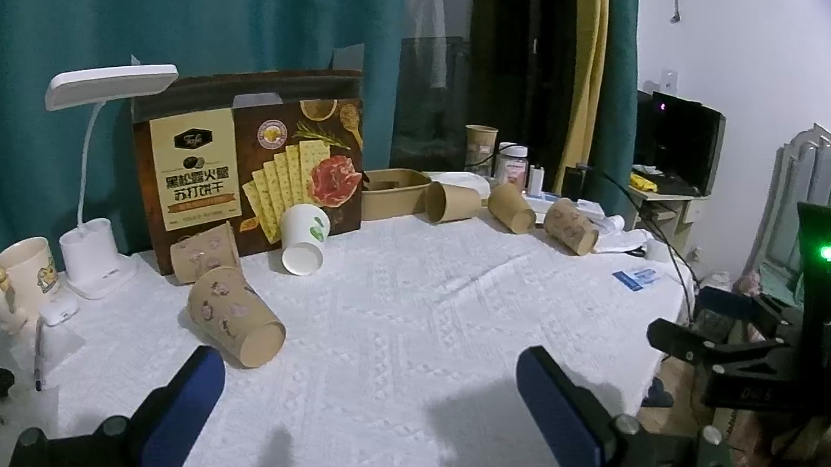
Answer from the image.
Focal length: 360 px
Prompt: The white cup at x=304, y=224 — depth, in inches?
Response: 18.6 in

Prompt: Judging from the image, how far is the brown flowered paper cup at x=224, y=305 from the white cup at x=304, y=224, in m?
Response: 0.192 m

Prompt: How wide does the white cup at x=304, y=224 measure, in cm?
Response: 5.9 cm

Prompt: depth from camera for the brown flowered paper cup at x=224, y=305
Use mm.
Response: 307 mm

